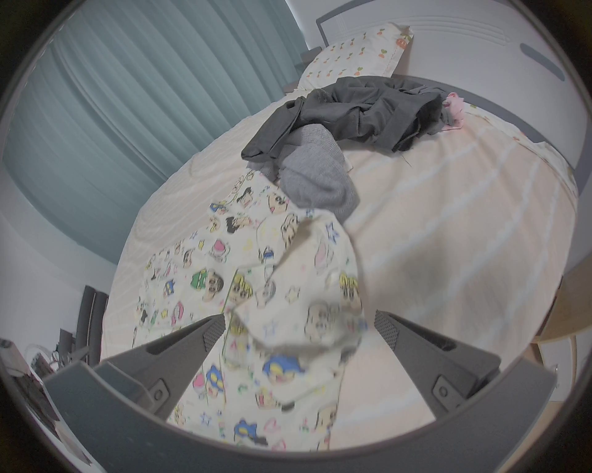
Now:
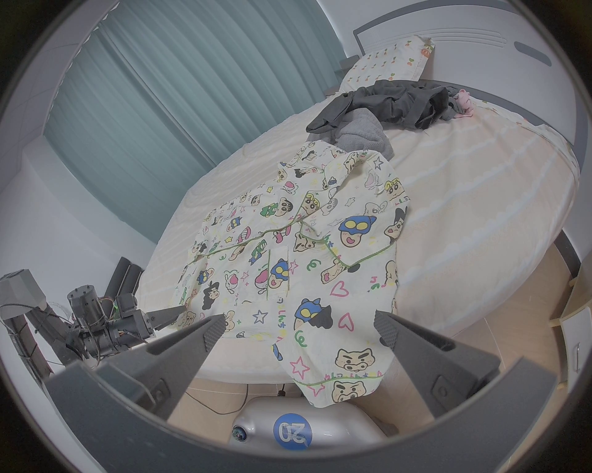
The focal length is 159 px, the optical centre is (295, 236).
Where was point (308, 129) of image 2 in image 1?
[244, 155]
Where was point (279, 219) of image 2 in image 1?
[207, 304]
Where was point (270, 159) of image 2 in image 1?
[210, 185]
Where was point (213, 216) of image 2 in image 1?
[153, 265]
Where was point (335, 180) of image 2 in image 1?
[271, 253]
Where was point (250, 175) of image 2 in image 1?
[189, 209]
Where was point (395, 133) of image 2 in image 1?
[363, 157]
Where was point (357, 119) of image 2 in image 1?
[306, 143]
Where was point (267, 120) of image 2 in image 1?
[220, 124]
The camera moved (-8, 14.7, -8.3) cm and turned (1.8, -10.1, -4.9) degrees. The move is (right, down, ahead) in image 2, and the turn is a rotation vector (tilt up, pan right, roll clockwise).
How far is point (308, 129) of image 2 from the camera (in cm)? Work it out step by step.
Same point in image 1: (244, 155)
Lens distortion: too large to triangulate
Estimated depth ≈ 42.7 cm
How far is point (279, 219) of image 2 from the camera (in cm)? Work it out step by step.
Same point in image 1: (207, 304)
Lens distortion: too large to triangulate
Estimated depth ≈ 34.3 cm
